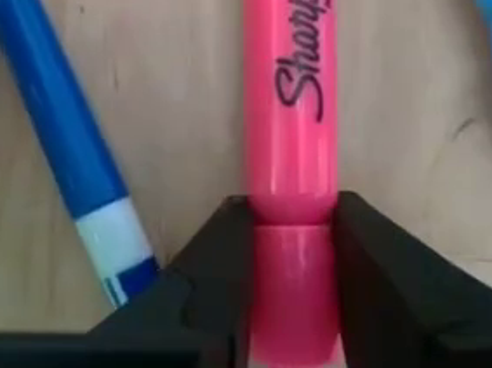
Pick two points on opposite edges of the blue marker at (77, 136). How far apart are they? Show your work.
Actual size: about 1.0 cm
Edge pixels: (45, 152), (97, 128)
Size in the image = sqrt((97 - 45)^2 + (152 - 128)^2) = 57 px
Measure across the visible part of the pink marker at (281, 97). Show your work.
Actual size: about 1.6 cm
Edge pixels: (245, 98), (336, 97)
Size in the image = sqrt((336 - 245)^2 + (98 - 97)^2) = 91 px
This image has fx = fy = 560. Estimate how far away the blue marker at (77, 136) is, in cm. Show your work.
Depth = focal length * actual size / size in the image = 560 * 1.0 / 57 = 9.8 cm
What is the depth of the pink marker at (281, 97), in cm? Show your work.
Depth = focal length * actual size / size in the image = 560 * 1.6 / 91 = 9.8 cm
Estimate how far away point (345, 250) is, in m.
0.087
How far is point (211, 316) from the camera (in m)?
0.061
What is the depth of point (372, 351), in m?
0.076
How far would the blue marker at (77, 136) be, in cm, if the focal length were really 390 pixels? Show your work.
Depth = focal length * actual size / size in the image = 390 * 1.0 / 57 = 6.8 cm
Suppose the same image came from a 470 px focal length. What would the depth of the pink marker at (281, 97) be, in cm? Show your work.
Depth = focal length * actual size / size in the image = 470 * 1.6 / 91 = 8.3 cm
